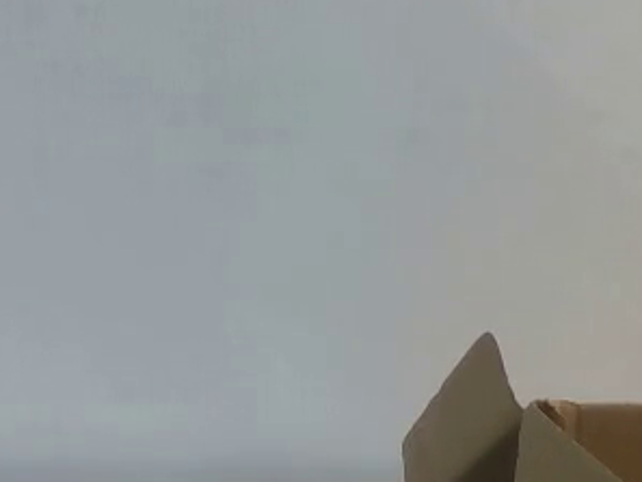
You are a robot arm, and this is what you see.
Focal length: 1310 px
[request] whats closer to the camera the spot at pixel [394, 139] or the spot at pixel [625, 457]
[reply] spot at pixel [625, 457]
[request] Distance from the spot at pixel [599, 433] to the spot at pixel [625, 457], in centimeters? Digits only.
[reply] 1.7
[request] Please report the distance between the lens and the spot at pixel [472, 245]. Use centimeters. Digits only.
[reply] 76.6
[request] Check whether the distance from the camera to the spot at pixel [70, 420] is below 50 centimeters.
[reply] no
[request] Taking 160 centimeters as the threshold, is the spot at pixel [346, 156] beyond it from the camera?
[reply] no
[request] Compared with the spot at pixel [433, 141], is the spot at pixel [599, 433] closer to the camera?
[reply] yes
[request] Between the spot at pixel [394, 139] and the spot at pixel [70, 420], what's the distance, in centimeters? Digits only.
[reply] 24.9
